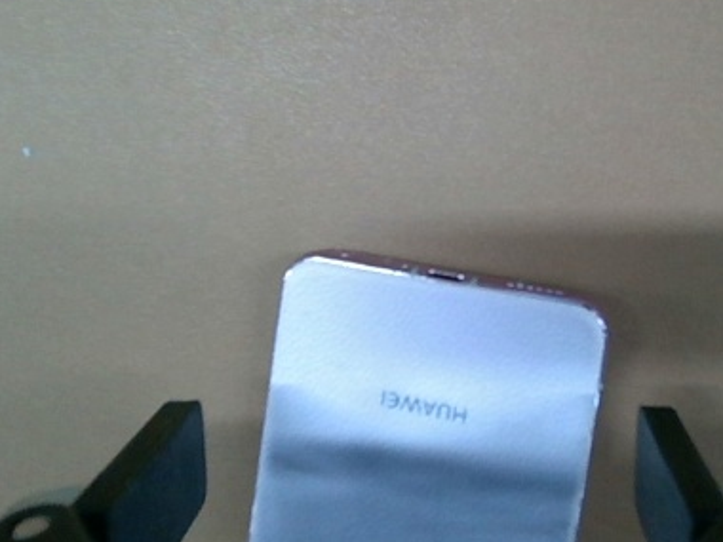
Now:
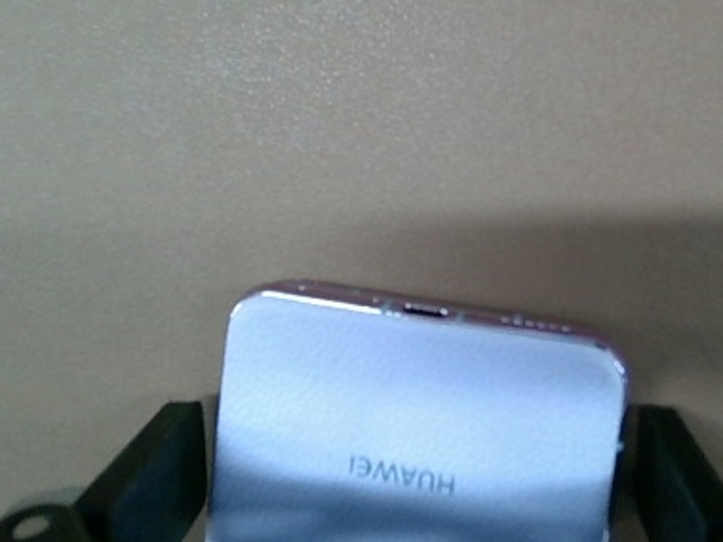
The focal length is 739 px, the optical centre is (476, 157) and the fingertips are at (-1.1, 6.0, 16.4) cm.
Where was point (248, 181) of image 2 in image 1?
[297, 166]
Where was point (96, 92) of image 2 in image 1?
[169, 87]
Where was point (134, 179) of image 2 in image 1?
[200, 162]
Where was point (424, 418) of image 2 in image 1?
[443, 361]
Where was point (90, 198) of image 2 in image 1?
[162, 177]
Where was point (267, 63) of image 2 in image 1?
[315, 68]
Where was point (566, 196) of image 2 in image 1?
[562, 187]
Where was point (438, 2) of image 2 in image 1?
[460, 23]
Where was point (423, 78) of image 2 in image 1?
[446, 85]
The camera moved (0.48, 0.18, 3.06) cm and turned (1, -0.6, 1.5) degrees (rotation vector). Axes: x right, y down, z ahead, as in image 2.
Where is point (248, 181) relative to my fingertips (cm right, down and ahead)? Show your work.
Match in image 1: (297, 166)
Lens distortion: small
Corrected for the turn = (297, 166) rotated by (-1, 0.6, -1.5) degrees = (306, 183)
Parallax in x = 306 - 248 = 58 px
Pixels from centre = 306 - 476 = -170 px
Depth = (focal length * move right - pixels from centre * move ahead) / parallax = (739 * 0.48 - (-170) * 3.06) / 58 = (354.72 - (-520.2)) / 58 = 874.92 / 58 = 15.1 cm
Right of the camera = (x - centre x) * depth / focal length = (248 - 476) * 15.1 / 739 = -4.7 cm
Down from the camera = (y - centre y) * depth / focal length = (181 - 157) * 15.1 / 739 = 0.5 cm
Offset = (right, down, depth) - fingertips = (-4.7, 0.5, 15.1) - (-1.1, 6.0, 16.4) = (-3.6, -5.5, -1.3) cm
If I closed now, would that point be between the fingertips? no
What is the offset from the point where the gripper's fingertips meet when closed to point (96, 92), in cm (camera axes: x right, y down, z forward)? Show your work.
Match in image 1: (169, 87)
Lens distortion: small
Corrected for the turn = (169, 87) rotated by (-1, 0.6, -1.5) degrees = (177, 108)
Parallax in x = 177 - 96 = 81 px
Pixels from centre = 177 - 476 = -299 px
Depth = (focal length * move right - pixels from centre * move ahead) / parallax = (739 * 0.48 - (-299) * 3.06) / 81 = (354.72 - (-914.94)) / 81 = 1269.66 / 81 = 15.7 cm
Right of the camera = (x - centre x) * depth / focal length = (96 - 476) * 15.7 / 739 = -8.1 cm
Down from the camera = (y - centre y) * depth / focal length = (92 - 157) * 15.7 / 739 = -1.4 cm
Offset = (right, down, depth) - fingertips = (-8.1, -1.4, 15.7) - (-1.1, 6.0, 16.4) = (-7.0, -7.4, -0.7) cm
If I closed now, would that point be between the fingertips? no
